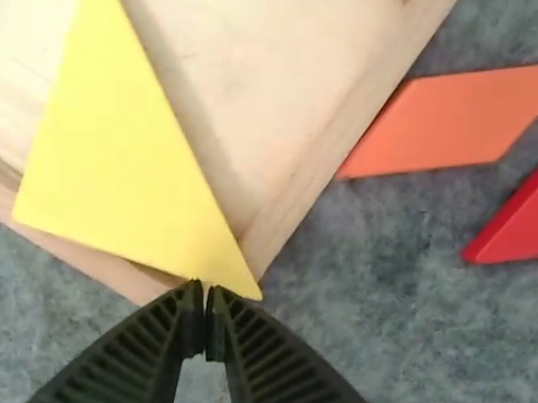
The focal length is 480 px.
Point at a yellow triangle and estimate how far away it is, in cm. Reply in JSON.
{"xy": [120, 170], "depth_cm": 12.5}
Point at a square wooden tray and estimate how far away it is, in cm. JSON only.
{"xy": [348, 116], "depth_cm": 13.0}
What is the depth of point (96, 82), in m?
0.121
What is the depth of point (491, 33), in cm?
13.8
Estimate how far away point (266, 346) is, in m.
0.102
